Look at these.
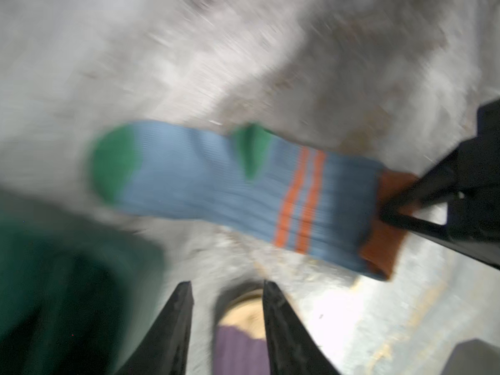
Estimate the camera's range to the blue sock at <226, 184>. 217 mm
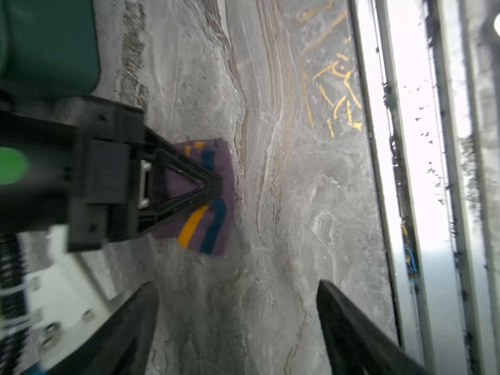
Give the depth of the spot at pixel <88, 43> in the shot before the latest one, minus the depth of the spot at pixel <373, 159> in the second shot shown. 65 mm
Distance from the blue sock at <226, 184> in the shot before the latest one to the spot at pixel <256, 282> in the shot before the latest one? 94 mm
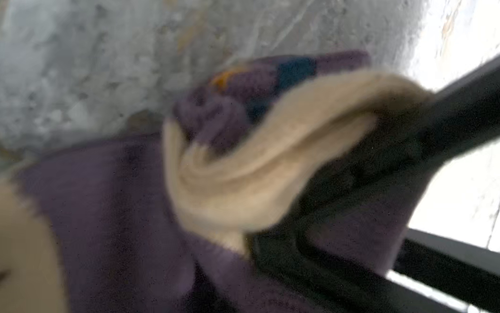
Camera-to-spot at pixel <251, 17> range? 92 mm
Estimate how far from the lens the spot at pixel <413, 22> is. 117 mm
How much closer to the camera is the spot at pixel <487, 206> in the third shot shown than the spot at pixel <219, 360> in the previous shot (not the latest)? 64 mm
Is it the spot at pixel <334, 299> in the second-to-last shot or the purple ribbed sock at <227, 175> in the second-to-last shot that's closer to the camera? the spot at pixel <334, 299> in the second-to-last shot
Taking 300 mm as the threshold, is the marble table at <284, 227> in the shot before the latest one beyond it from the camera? no
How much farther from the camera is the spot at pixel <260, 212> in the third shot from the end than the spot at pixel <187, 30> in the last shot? 129 mm
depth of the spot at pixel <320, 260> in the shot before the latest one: 190 mm
